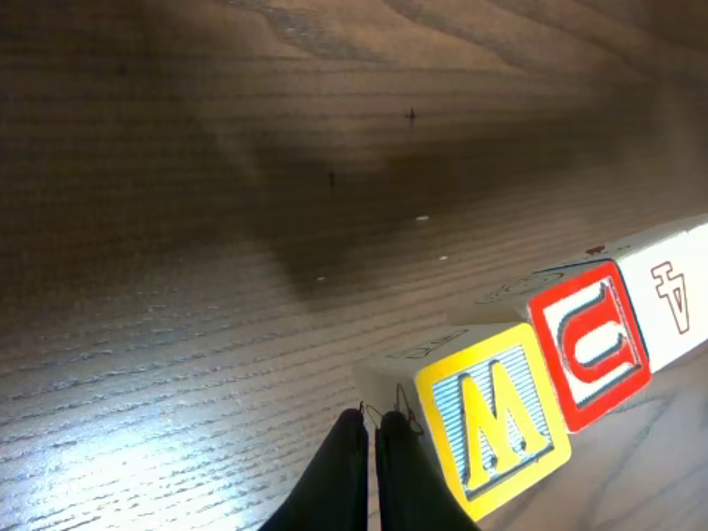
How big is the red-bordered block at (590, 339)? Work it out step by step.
Physical size ≈ 3.0 cm
Edge pixels: (570, 279), (613, 407)
Size in pixels = √((613 - 570)² + (407 - 279)²) = 135 px
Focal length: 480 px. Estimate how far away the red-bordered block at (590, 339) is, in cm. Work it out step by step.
Distance = focal length · physical size / size in pixels = 480 · 3.0 / 135 = 10.7 cm
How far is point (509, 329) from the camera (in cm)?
9.6
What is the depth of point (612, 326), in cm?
10.7
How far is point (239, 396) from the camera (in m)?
0.144
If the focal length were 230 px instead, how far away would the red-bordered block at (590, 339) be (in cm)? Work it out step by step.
Distance = focal length · physical size / size in pixels = 230 · 3.0 / 135 = 5.1 cm
